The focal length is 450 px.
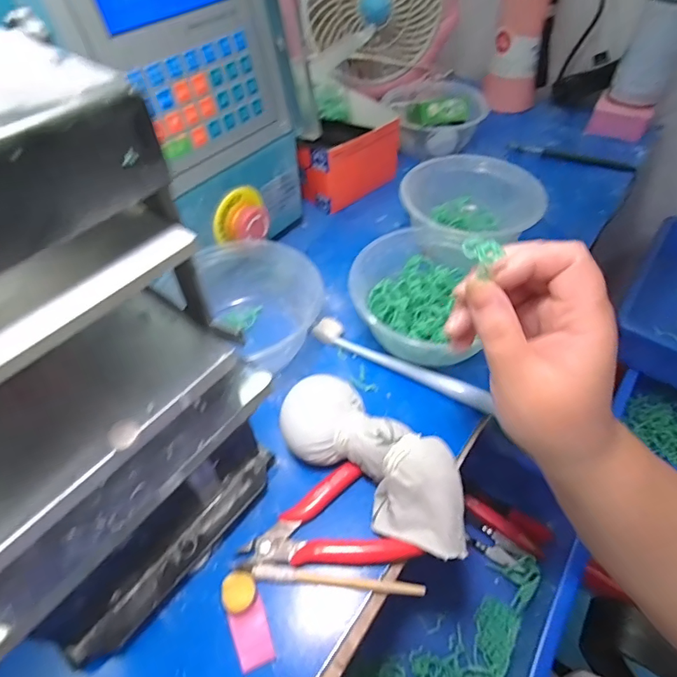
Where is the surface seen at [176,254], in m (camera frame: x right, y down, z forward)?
(-0.057, -0.030, 0.158)

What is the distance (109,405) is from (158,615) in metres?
0.161

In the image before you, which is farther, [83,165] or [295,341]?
[295,341]

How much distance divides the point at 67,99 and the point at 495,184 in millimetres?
449

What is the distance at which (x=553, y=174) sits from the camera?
0.549 metres

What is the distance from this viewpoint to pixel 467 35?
71.9cm

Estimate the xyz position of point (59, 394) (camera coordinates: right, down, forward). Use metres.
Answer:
(-0.121, 0.024, 0.194)

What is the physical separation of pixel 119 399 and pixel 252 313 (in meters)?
0.224

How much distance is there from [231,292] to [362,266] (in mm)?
123

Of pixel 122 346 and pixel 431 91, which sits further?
pixel 431 91

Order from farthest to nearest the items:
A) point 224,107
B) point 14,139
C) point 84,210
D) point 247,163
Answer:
point 247,163, point 224,107, point 84,210, point 14,139

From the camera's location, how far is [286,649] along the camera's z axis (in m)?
0.260

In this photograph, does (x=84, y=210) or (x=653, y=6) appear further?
(x=653, y=6)

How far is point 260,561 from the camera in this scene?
279 mm

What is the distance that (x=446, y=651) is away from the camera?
1.219 ft

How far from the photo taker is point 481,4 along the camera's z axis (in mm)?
676

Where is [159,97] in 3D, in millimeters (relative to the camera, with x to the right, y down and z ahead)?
(-126, -170, 315)

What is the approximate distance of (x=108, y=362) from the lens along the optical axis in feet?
0.677

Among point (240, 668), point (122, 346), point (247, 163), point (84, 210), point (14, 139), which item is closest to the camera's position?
point (14, 139)

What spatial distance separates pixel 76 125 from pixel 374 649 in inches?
16.12

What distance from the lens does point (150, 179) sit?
5.65 inches

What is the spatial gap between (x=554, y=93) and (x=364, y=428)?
2.087 feet

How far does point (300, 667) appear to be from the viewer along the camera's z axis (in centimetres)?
25.2
